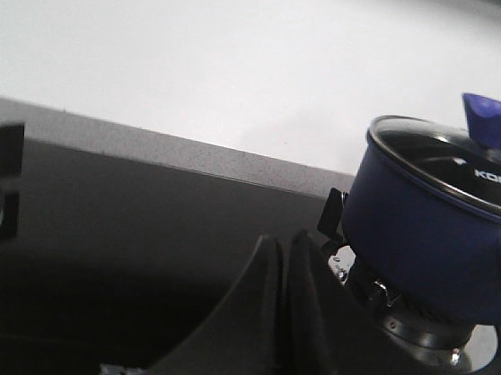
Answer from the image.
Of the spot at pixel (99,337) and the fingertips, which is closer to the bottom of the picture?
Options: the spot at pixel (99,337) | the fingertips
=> the spot at pixel (99,337)
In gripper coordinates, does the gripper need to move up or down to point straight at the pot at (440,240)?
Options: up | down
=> down
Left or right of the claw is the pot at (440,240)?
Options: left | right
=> right
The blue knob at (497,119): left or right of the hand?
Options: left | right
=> right
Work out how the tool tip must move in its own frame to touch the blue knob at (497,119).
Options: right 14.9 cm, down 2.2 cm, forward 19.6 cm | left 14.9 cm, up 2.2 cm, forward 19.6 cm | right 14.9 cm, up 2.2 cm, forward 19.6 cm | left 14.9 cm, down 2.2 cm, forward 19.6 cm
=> right 14.9 cm, down 2.2 cm, forward 19.6 cm
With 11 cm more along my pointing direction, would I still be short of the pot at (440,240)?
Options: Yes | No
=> Yes
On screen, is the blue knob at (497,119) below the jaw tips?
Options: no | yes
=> no
